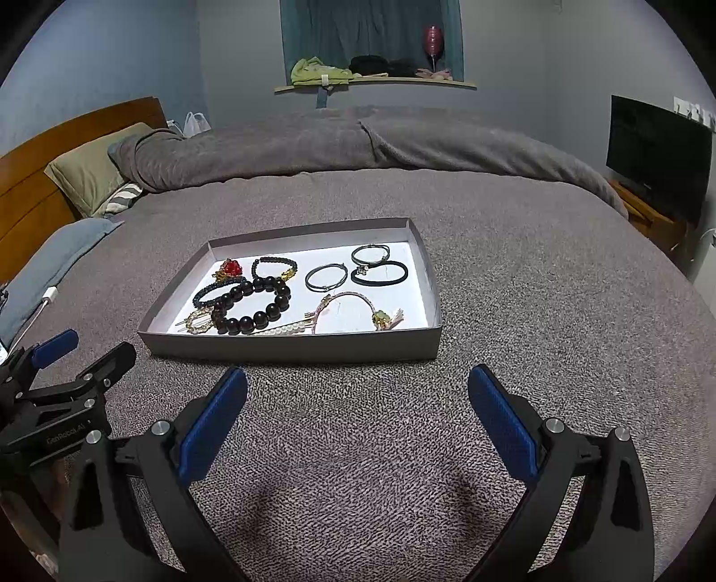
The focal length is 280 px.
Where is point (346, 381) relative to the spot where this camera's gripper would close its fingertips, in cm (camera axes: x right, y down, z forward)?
(-0.7, 2.9, 7.0)

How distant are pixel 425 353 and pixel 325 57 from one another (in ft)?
9.189

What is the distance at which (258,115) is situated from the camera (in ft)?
6.059

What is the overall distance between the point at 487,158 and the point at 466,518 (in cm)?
73.4

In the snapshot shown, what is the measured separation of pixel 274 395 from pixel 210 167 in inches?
32.86

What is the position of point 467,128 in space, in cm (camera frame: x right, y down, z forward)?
(32.0, -46.9, 63.2)

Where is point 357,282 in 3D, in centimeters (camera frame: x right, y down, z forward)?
(0.2, -1.2, 29.2)

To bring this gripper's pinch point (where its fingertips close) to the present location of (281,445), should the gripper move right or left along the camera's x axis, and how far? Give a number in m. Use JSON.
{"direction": "left", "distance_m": 0.051}

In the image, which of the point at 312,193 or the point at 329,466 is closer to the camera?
the point at 329,466

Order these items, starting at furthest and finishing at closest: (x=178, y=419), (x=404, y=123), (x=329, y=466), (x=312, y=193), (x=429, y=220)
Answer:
(x=404, y=123)
(x=312, y=193)
(x=429, y=220)
(x=329, y=466)
(x=178, y=419)

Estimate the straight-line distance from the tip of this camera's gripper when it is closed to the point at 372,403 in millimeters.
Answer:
67

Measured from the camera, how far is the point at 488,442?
5.60 inches

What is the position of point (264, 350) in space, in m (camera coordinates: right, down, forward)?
(-0.072, 0.045, 0.207)

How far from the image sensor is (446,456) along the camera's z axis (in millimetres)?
140

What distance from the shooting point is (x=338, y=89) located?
5.684 ft

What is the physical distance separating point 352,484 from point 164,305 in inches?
10.88

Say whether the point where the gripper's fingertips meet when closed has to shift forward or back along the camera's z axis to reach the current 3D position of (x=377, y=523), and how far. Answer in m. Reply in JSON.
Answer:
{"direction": "back", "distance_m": 0.018}

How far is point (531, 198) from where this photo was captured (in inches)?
18.40

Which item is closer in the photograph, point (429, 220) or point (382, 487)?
point (382, 487)

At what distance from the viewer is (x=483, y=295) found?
0.257 m

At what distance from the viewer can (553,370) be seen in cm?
17.5

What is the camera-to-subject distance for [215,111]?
5.841ft

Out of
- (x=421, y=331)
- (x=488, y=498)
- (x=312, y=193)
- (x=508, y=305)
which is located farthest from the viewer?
(x=312, y=193)

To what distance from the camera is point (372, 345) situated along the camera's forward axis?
0.647 ft

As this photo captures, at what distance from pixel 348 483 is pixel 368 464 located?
0.71 inches

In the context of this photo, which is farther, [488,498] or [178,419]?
[488,498]

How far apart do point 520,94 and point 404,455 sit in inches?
102.06
